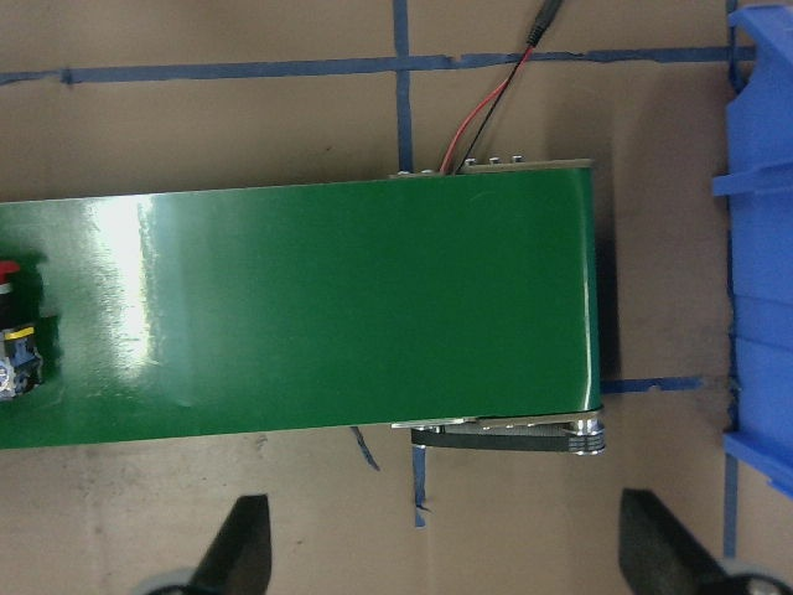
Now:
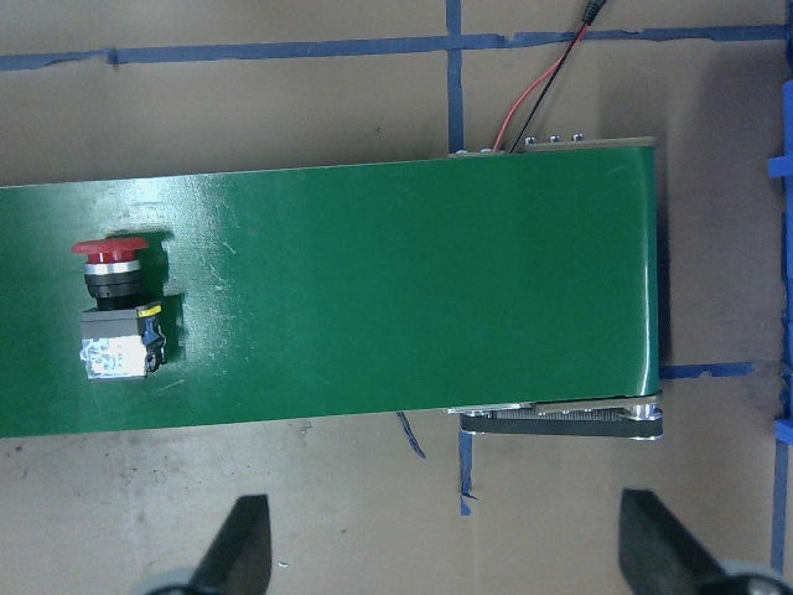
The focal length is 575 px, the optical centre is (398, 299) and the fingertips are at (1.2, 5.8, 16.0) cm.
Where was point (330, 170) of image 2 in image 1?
[269, 192]
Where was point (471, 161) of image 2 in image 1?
[410, 182]
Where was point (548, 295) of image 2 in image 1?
[489, 312]
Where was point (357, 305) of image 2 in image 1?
[296, 323]
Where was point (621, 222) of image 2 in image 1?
[560, 241]
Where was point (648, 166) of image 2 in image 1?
[586, 187]
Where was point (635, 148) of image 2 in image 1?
[572, 169]
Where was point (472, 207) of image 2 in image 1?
[412, 227]
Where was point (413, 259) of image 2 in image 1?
[352, 278]
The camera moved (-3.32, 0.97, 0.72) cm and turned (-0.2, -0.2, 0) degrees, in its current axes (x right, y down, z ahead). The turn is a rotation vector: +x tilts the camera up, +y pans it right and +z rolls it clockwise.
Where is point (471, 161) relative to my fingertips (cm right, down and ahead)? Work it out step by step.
Match in image 1: (410, 182)
Lens distortion: small
Corrected for the turn = (410, 182) rotated by (0.2, 0.2, 0) degrees = (412, 180)
Disparity in x = 412 - 471 = -59 px
Pixels from centre = 412 - 398 = 14 px
Depth = (focal length * move right - pixels from centre * move ahead) / disparity = (575 * (-3.32) - 14 * 0.72) / (-59) = (-1909 - 10.08) / (-59) = -1919.08 / (-59) = 32.5 cm
Right of the camera = (x - centre x) * depth / focal length = (471 - 398) * 32.5 / 575 = 4.1 cm
Down from the camera = (y - centre y) * depth / focal length = (161 - 299) * 32.5 / 575 = -7.8 cm
From the fingertips = (right, down, depth) - fingertips = (4.1, -7.8, 32.5) - (1.2, 5.8, 16.0) = (2.9, -13.6, 16.5) cm
Between the fingers? no
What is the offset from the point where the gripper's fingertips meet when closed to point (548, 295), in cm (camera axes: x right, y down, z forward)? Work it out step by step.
Match in image 1: (489, 312)
Lens distortion: small
Corrected for the turn = (489, 312) rotated by (0.2, 0.2, 0) degrees = (491, 310)
Disparity in x = 491 - 548 = -57 px
Pixels from centre = 491 - 398 = 93 px
Depth = (focal length * move right - pixels from centre * move ahead) / disparity = (575 * (-3.32) - 93 * 0.72) / (-57) = (-1909 - 66.96) / (-57) = -1975.96 / (-57) = 34.7 cm
Right of the camera = (x - centre x) * depth / focal length = (548 - 398) * 34.7 / 575 = 9.1 cm
Down from the camera = (y - centre y) * depth / focal length = (295 - 299) * 34.7 / 575 = -0.2 cm
From the fingertips = (right, down, depth) - fingertips = (9.1, -0.2, 34.7) - (1.2, 5.8, 16.0) = (7.9, -6.0, 18.7) cm
Between the fingers? no
